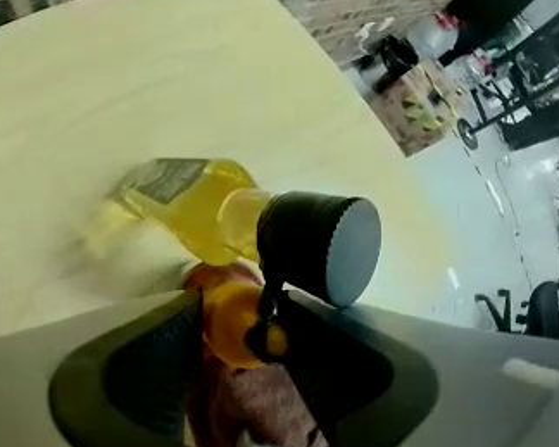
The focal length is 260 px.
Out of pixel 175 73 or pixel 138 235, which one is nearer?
pixel 138 235

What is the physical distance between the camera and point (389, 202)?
13.64 inches

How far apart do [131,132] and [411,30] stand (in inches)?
76.83

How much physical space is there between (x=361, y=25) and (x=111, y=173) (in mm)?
1228

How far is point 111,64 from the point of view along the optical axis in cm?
22.3

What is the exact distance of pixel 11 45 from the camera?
16.7cm

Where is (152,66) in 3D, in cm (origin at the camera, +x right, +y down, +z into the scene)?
(-14.6, -18.0, 24.4)

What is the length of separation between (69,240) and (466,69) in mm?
2504

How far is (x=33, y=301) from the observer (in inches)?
6.72

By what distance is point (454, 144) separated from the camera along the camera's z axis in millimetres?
1785

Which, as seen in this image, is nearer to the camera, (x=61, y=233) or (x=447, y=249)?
(x=61, y=233)

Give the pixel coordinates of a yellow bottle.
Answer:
(182, 204)

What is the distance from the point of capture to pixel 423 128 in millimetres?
1277

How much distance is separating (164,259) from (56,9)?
365mm

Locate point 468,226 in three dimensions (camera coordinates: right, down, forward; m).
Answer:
(1.293, 0.072, 1.653)

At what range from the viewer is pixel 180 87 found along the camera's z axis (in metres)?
0.25

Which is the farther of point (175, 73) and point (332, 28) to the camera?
point (332, 28)

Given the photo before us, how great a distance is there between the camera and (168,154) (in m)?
0.24
